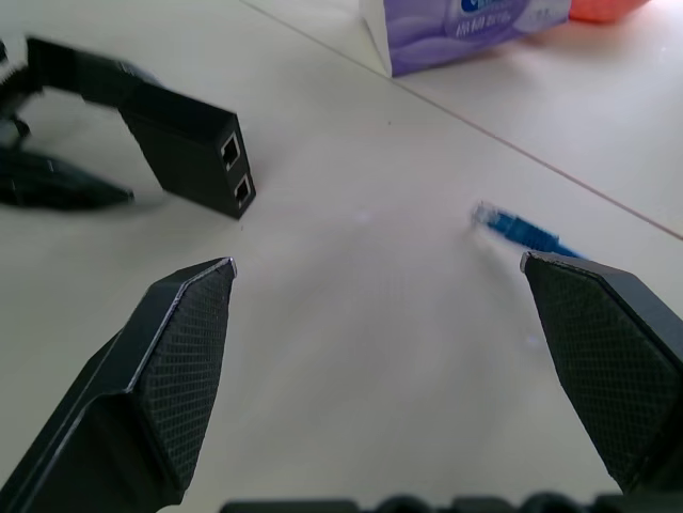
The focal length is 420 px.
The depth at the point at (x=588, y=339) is 0.076 meters.
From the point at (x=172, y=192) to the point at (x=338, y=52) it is 0.155 meters.
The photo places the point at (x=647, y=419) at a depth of 0.063 meters.
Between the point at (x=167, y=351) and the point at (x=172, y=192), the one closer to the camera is the point at (x=167, y=351).
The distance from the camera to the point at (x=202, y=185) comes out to 0.191 meters.
